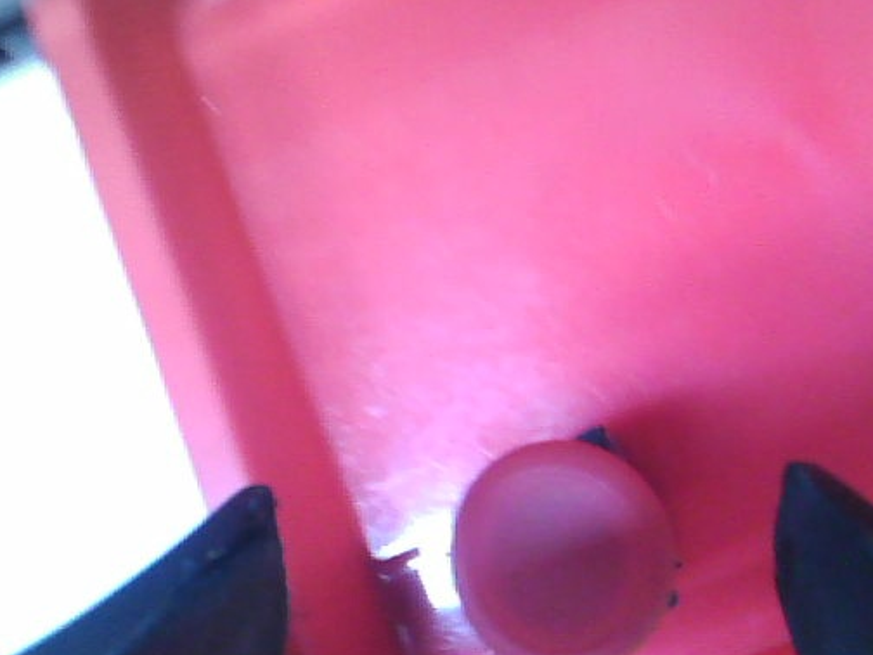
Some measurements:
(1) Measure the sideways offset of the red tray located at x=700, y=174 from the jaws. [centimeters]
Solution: The side-to-side move that centers the gripper on the red tray located at x=700, y=174 is 4 centimeters right.
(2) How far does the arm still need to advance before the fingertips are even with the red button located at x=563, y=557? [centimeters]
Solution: In the gripper's forward direction, the gap from the tips to the red button located at x=563, y=557 measures 2 centimeters.
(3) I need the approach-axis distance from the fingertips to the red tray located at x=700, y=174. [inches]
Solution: The approach-axis offset between the TCP and the red tray located at x=700, y=174 is 5 inches.
